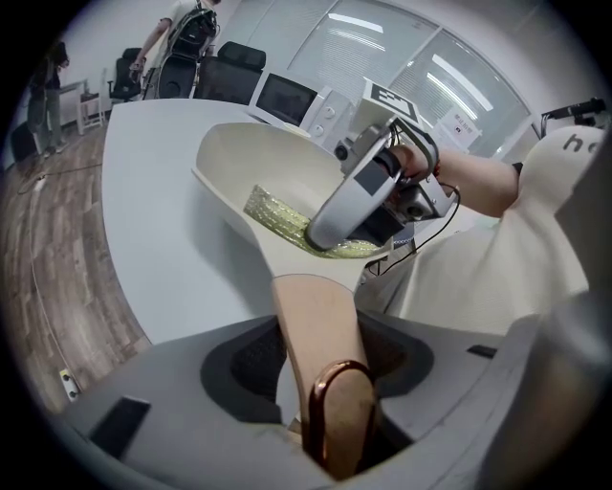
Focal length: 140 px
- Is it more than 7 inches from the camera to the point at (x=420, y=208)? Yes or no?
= No
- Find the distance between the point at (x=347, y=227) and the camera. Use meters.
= 0.094
